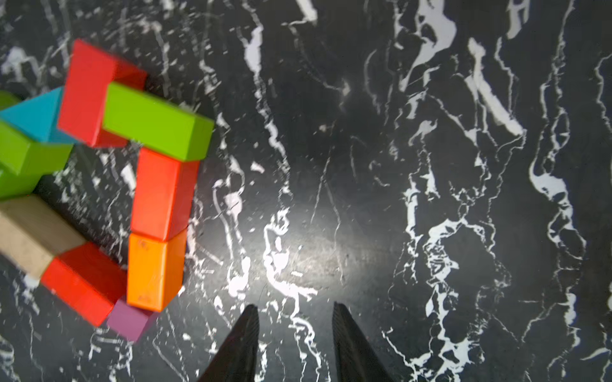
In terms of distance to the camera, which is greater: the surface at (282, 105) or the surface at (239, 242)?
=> the surface at (239, 242)
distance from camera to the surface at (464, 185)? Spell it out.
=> seventeen centimetres
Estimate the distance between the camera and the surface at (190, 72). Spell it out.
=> sixteen centimetres
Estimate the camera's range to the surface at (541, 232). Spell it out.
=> seventeen centimetres
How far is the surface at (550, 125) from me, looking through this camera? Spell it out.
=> fifteen centimetres
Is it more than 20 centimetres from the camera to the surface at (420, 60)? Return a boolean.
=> false
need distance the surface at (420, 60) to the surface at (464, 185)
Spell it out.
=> nine centimetres
